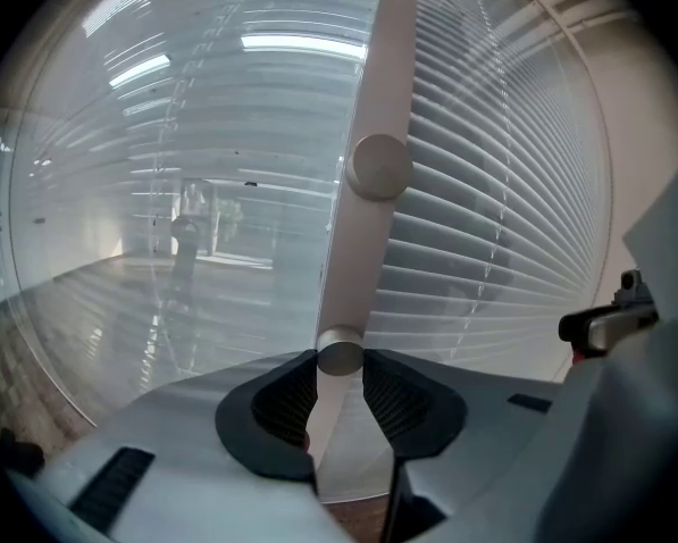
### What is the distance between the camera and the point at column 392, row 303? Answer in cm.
~15.3 cm

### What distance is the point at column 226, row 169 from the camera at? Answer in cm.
~9.8 cm

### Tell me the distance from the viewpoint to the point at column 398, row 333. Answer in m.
~0.164 m

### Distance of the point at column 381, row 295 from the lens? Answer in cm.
~14.9 cm

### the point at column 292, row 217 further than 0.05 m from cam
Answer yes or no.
yes

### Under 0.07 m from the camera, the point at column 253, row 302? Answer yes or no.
no

